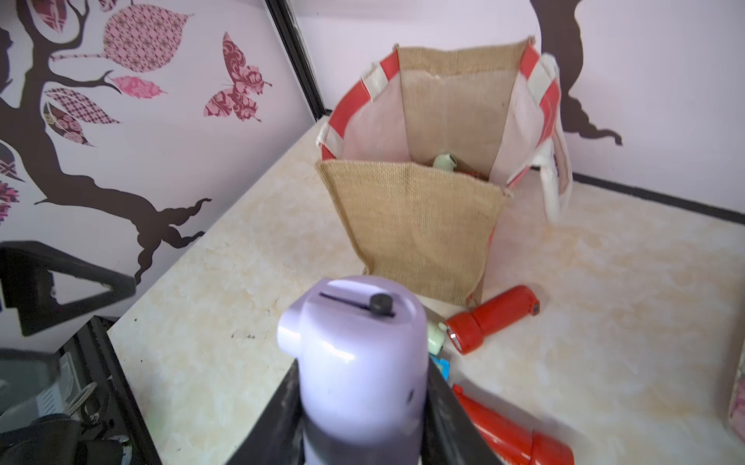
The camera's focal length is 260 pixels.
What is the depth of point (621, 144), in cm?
42.4
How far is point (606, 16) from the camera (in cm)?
34.6
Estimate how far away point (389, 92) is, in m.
0.399
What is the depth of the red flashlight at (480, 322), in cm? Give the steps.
True span ≈ 12.6 cm
Opposite edges: (450, 340), (533, 293)
Span in pixels = √((533 - 450)² + (340 - 293)²) = 95 px
Depth = focal length · true span / span in pixels = 260 · 12.6 / 95 = 34.5 cm
